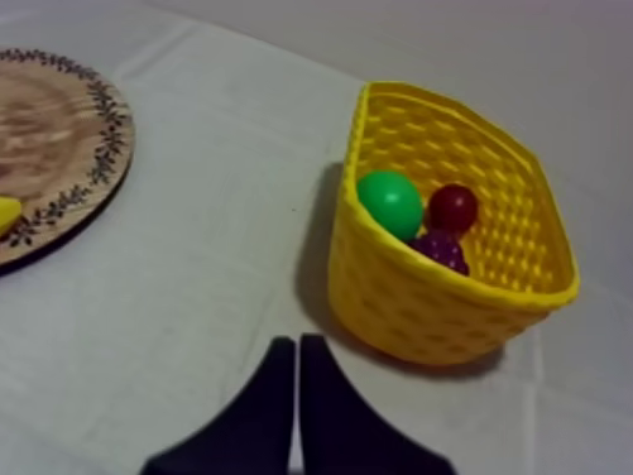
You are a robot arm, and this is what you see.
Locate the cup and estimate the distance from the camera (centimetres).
I don't see the cup anywhere in the frame.
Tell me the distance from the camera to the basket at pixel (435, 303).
About 26.3 cm.
